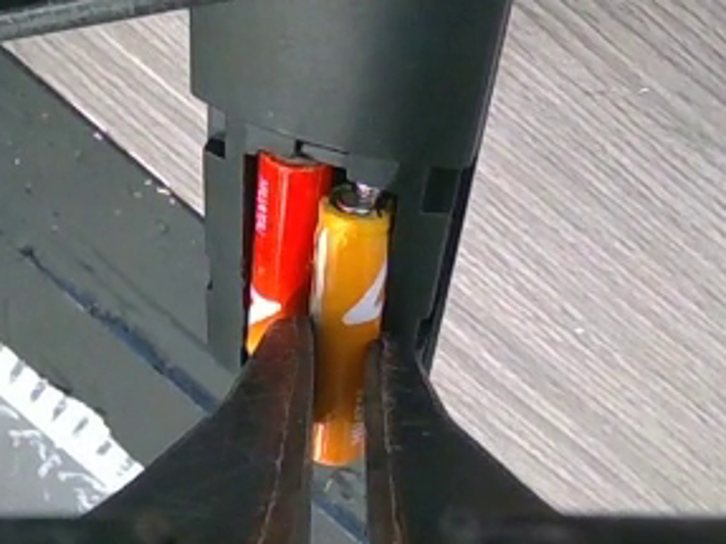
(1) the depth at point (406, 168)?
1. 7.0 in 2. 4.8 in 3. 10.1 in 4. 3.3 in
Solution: 2.
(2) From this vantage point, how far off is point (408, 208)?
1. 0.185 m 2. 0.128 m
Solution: 2.
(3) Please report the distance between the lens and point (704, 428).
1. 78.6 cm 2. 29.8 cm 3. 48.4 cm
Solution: 2.
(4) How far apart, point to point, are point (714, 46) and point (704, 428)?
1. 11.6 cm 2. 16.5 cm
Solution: 1.
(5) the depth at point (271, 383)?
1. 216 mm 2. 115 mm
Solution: 2.
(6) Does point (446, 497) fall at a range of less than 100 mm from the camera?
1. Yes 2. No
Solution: 1.
